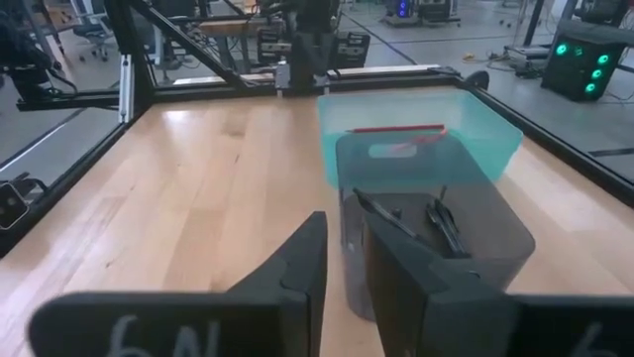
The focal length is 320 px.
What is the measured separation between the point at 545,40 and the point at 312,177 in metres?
4.850

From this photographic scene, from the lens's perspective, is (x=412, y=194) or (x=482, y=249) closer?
(x=482, y=249)

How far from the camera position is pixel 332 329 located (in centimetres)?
26.3

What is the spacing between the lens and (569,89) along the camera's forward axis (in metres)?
3.031

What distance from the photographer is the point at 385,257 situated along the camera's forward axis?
0.077 m

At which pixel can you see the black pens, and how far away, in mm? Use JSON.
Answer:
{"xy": [435, 218], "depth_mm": 360}

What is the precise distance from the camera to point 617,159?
2.197m

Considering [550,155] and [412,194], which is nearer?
[412,194]

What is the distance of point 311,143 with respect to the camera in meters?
0.542

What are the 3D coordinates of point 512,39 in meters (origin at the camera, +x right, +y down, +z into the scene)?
(2.659, -1.873, 4.318)

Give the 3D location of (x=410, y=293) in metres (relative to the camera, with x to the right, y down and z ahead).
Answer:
(0.018, 0.023, 0.063)

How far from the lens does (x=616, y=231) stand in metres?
0.341

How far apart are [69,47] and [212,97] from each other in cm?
362.4

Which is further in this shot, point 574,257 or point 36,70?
point 36,70

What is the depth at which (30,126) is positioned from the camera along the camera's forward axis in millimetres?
610

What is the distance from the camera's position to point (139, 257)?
1.106 ft

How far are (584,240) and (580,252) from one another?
0.071ft

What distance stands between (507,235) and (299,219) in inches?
8.34
